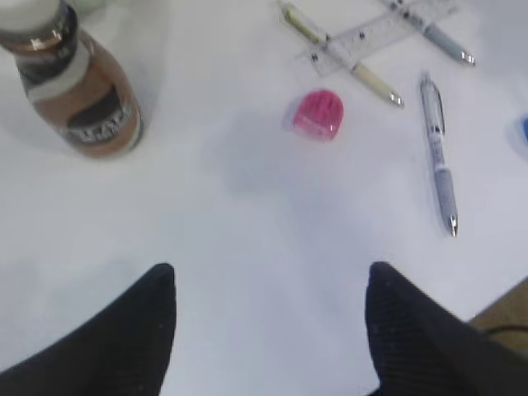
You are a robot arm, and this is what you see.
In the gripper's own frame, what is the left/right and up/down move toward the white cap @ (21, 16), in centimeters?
Go 10.6 centimeters left and 7.7 centimeters up.
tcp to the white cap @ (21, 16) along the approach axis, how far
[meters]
About 0.085 meters.
